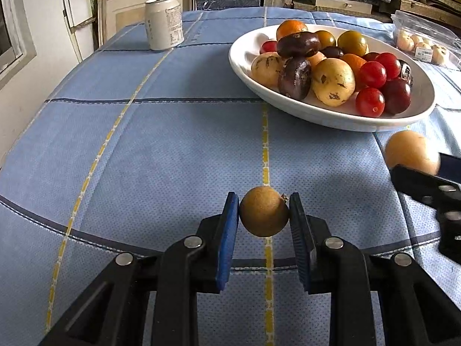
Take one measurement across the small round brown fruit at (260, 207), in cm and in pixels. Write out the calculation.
True size ≈ 2.8 cm
Endpoints: (251, 188), (274, 234)
Apparent size = √((274 − 251)² + (234 − 188)²) = 51 px
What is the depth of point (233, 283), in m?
0.12
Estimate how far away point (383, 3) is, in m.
1.07
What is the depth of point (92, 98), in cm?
23.8
